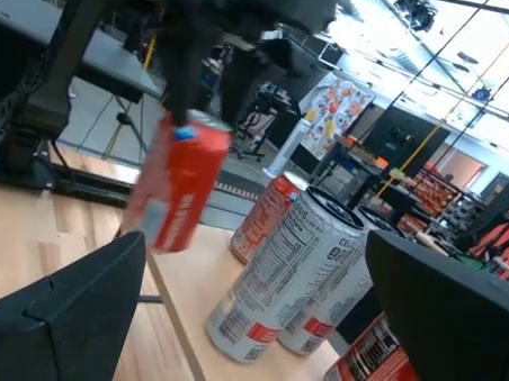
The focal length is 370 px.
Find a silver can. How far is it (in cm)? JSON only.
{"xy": [345, 287], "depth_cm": 33.6}
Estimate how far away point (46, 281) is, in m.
0.073
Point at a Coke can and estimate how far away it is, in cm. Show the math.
Pixel: (287, 186)
Endpoints: (234, 252), (296, 175)
Apparent size = sqrt((296 - 234)^2 + (252 - 175)^2) = 99 px
True size: about 12.8 cm
Distance = focal length * true size / apparent size = 370 * 12.8 / 99 = 47.8 cm
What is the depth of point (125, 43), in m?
1.384
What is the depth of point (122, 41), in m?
1.424
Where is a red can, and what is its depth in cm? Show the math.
Pixel: (181, 165)
Endpoints: (149, 248), (203, 112)
Apparent size = sqrt((203 - 149)^2 + (248 - 112)^2) = 146 px
True size: about 12.5 cm
Distance = focal length * true size / apparent size = 370 * 12.5 / 146 = 31.7 cm
